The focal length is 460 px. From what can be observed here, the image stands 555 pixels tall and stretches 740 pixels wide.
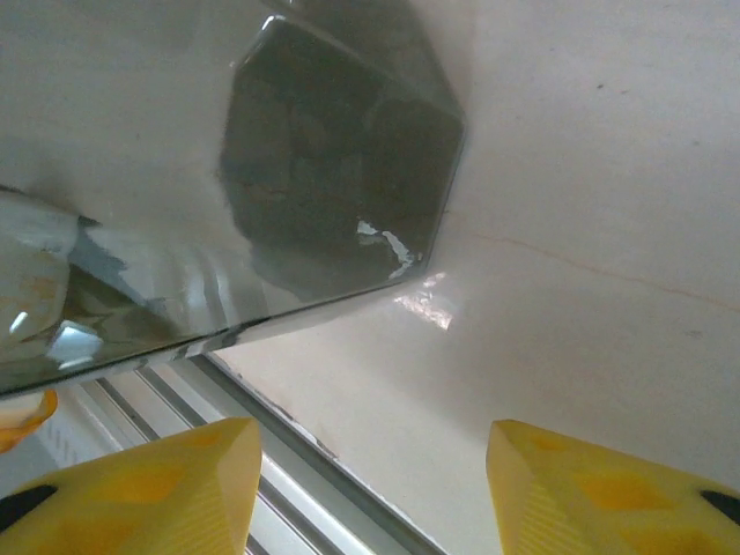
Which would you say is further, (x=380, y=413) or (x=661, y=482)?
(x=380, y=413)

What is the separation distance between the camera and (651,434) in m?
0.093

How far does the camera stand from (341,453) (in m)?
0.145

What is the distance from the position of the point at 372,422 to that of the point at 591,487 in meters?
0.074

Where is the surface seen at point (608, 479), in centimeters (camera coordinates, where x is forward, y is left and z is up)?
(7.0, -3.8, -3.2)

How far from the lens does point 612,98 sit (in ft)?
0.293

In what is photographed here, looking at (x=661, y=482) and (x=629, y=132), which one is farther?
(x=629, y=132)

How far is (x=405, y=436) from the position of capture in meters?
0.130

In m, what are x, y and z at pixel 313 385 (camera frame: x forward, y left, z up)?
(0.148, 0.018, -0.035)

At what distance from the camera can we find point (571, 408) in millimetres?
102

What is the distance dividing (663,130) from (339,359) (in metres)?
0.100

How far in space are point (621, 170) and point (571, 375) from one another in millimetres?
45

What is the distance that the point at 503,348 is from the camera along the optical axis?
10.9 cm

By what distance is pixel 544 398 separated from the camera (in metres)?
0.105

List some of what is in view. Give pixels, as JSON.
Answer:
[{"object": "dark holder", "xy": [335, 175]}]

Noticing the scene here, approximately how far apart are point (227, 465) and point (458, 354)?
0.208 feet

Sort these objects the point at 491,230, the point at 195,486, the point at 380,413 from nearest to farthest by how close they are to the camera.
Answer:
the point at 195,486 < the point at 491,230 < the point at 380,413

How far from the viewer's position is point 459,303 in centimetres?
11.4
